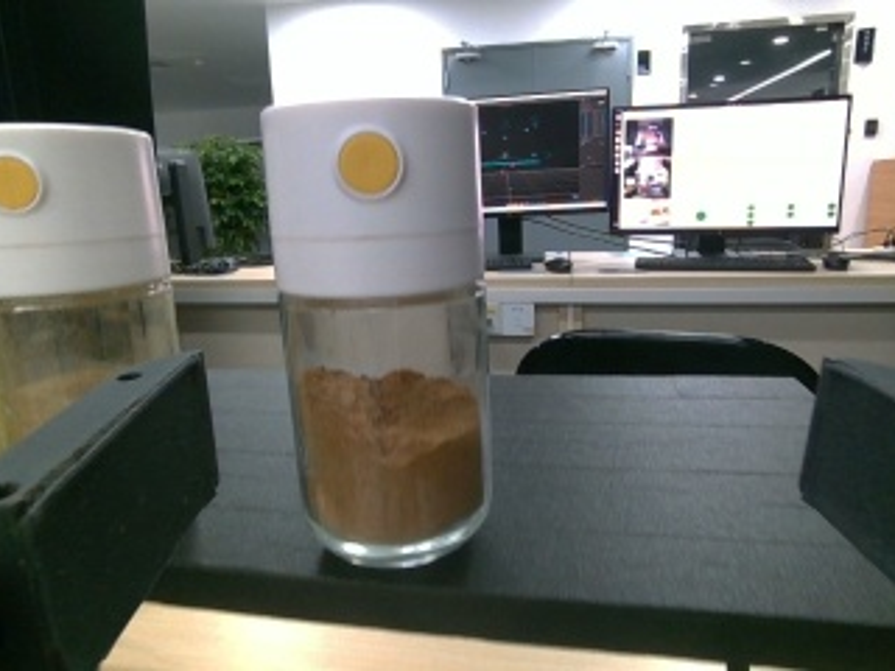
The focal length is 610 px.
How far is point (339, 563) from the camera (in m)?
0.181
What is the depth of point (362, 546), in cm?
17.2
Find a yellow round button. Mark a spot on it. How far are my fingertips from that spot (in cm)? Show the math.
Where the fingertips would meet: pixel (499, 368), depth: about 11.2 cm
Yellow round button: pixel (367, 157), depth: about 14.1 cm
Ahead = object depth - fingertip depth = 14.1 - 11.2 = 2.9 cm
Right of the fingertips: about -2.8 cm
Down from the fingertips: about -4.7 cm
Distance = sqrt(ahead^2 + right^2 + down^2) = sqrt(2.9^2 + (-2.8)^2 + (-4.7)^2) = 6.2 cm
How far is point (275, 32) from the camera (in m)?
4.663
